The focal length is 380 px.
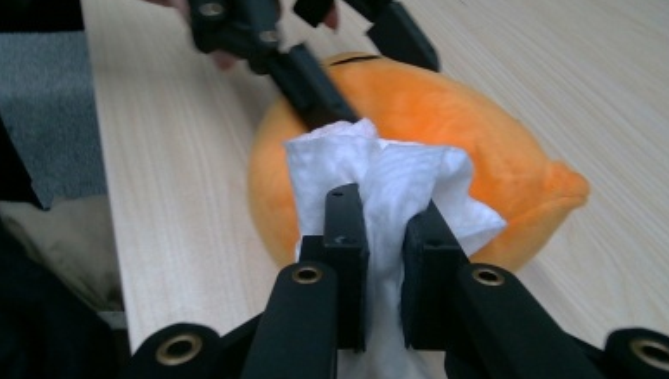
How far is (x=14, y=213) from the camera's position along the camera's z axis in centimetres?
29.7

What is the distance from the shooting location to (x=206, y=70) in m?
0.291

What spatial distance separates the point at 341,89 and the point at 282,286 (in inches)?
4.42

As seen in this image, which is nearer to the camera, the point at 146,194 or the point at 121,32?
the point at 146,194

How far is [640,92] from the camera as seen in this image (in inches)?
12.25

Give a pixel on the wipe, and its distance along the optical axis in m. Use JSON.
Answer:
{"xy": [386, 175], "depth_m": 0.092}

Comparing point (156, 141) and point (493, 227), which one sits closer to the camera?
point (493, 227)

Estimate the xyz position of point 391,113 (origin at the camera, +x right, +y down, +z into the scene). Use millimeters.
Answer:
(22, -29, 143)

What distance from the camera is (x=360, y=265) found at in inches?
2.88

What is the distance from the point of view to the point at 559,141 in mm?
271

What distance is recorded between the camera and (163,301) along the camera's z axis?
18.8cm

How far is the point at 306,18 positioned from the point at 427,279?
0.201 m

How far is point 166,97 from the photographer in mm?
271

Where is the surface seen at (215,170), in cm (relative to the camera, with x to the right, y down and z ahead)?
(-7.5, -1.2, 23.7)

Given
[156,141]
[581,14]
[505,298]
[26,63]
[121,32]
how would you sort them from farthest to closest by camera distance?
[26,63]
[581,14]
[121,32]
[156,141]
[505,298]

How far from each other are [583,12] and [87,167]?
1.157m

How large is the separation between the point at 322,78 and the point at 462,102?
2.08 inches

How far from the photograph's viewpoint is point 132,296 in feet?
0.617
